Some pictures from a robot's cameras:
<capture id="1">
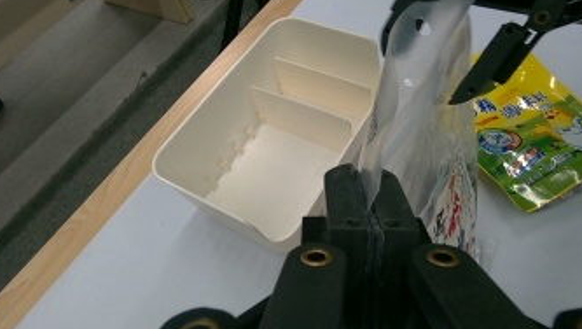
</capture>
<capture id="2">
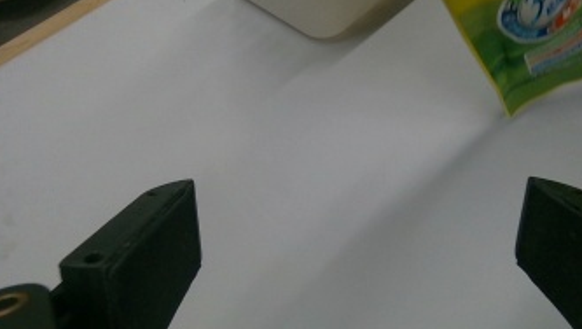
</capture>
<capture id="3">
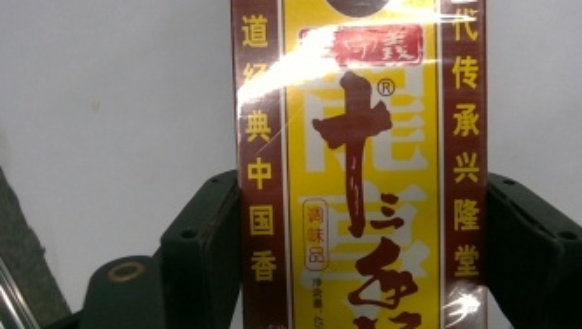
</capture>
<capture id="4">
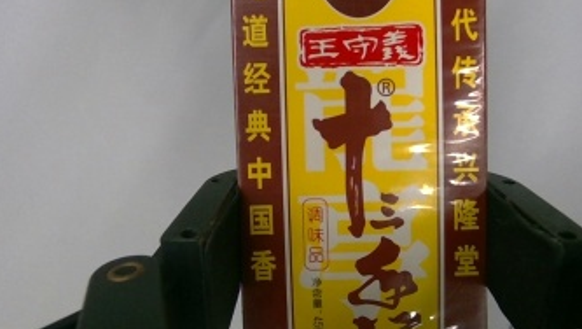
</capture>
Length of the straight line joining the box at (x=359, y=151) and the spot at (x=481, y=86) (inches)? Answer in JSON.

{"value_in": 1.1}

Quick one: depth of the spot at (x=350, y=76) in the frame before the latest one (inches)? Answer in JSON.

{"value_in": 3.1}

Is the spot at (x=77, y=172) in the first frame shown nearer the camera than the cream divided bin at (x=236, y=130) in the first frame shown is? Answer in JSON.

{"value": false}

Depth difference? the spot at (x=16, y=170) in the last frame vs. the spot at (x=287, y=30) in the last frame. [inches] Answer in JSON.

{"value_in": 5.7}

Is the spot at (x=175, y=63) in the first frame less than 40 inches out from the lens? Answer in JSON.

{"value": false}

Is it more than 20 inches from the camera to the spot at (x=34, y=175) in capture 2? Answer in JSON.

{"value": false}

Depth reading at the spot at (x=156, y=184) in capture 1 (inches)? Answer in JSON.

{"value_in": 18.0}

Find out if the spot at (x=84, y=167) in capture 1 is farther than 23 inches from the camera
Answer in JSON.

{"value": true}

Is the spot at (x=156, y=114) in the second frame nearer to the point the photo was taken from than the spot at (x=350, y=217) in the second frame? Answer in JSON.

{"value": false}

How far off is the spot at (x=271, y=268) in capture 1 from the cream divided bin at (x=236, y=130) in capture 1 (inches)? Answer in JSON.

{"value_in": 6.3}

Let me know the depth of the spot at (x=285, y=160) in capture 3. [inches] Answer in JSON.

{"value_in": 3.2}

